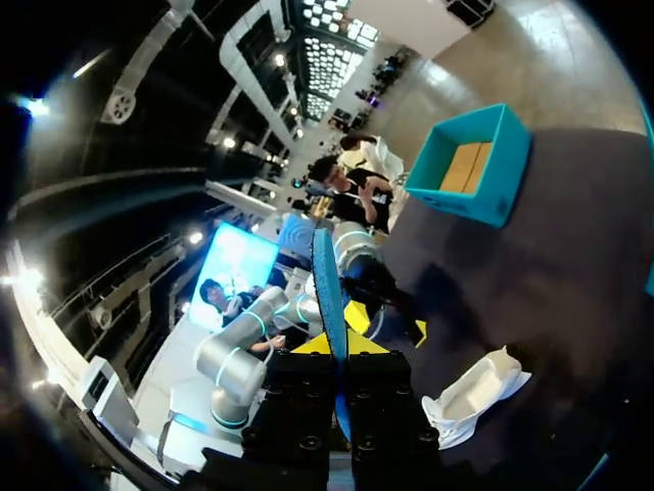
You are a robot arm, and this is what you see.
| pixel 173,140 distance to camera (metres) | 3.73 |
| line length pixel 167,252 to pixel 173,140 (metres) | 3.28 |
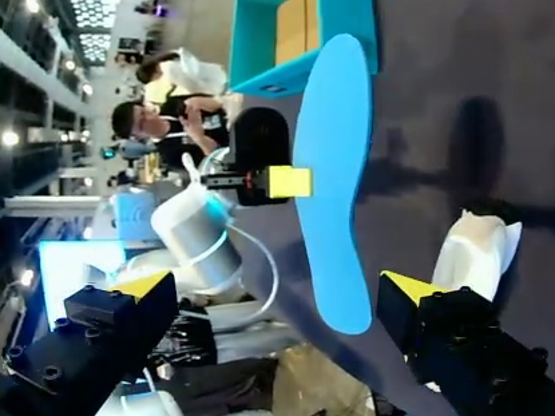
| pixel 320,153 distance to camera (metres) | 0.20 |
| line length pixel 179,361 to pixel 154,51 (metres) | 7.36 |
